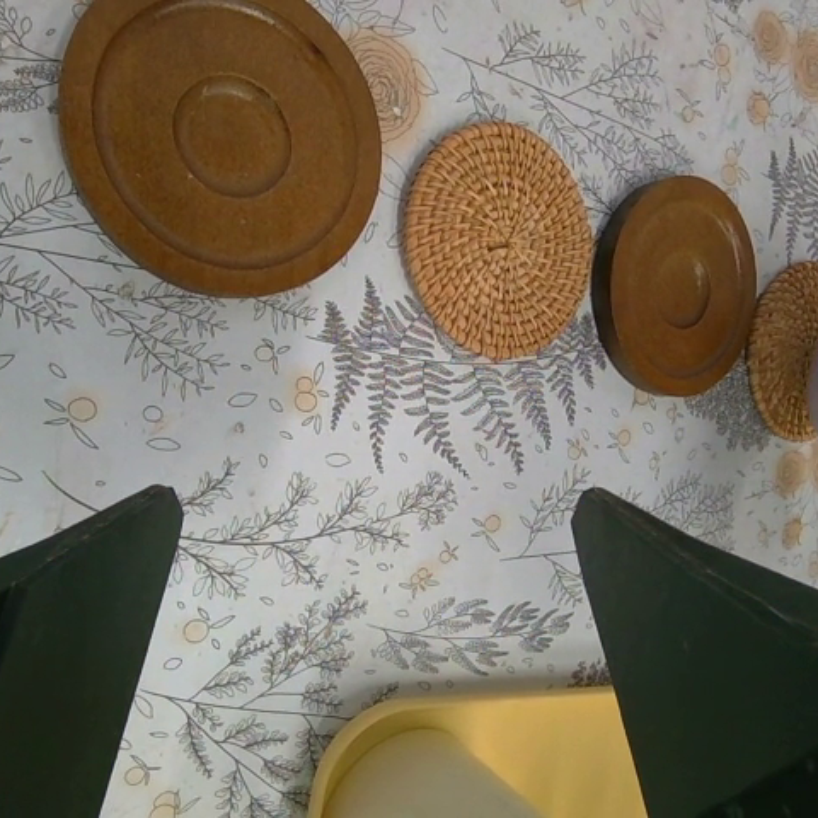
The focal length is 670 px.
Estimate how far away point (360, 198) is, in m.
0.245
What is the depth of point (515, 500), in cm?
30.5
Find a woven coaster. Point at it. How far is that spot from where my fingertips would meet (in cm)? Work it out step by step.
Where the fingertips would meet: at (374, 501), depth ≈ 14.9 cm
Woven coaster: at (805, 299), depth ≈ 38.8 cm
Ahead = object depth - fingertip depth = 38.8 - 14.9 = 23.9 cm
Right of the fingertips ≈ 24.9 cm
Down from the fingertips ≈ -8.9 cm
Straight-line distance = √(ahead² + right² + down²) = √(23.9² + 24.9² + (-8.9)²) = 35.6 cm
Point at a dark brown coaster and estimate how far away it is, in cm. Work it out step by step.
Pixel: (677, 280)
Edges: (674, 178), (674, 394)
Size in the image = 394 - 178 = 216 px
Physical size ≈ 10.5 cm
Distance from the camera = focal length · physical size / size in the image = 670 · 10.5 / 216 = 32.6 cm
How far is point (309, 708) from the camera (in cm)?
26.5
